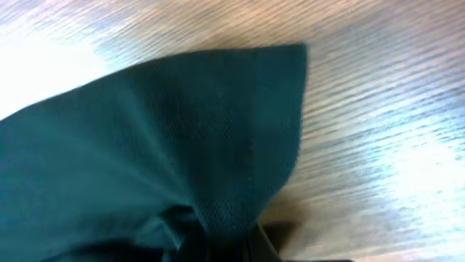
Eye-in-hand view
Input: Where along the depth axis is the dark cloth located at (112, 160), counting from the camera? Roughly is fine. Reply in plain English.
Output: The camera is separated from the dark cloth by 145 mm.
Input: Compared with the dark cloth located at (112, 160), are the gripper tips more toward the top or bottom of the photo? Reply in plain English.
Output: The gripper tips are closer to the bottom edge than the dark cloth located at (112, 160).
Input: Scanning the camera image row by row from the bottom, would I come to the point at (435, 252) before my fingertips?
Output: Yes.
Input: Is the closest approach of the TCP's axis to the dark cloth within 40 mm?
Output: no
